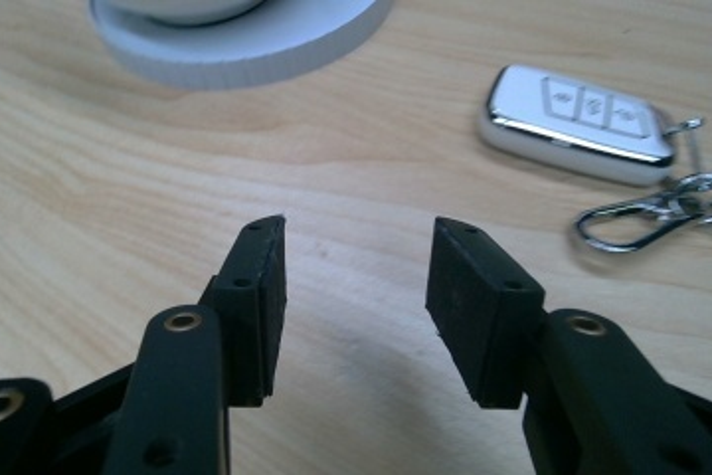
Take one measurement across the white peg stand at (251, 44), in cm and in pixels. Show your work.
Real span ≈ 12.4 cm
Edge pixels: (107, 44), (358, 44)
Span in the image = 358 - 107 = 251 px
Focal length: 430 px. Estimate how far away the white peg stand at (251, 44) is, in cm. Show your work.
Distance from the camera = focal length * real span / span in the image = 430 * 12.4 / 251 = 21.2 cm
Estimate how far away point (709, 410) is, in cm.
6.1
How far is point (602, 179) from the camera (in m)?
0.159
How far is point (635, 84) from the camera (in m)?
0.185
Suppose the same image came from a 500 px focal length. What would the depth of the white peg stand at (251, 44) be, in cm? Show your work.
Distance from the camera = focal length * real span / span in the image = 500 * 12.4 / 251 = 24.7 cm
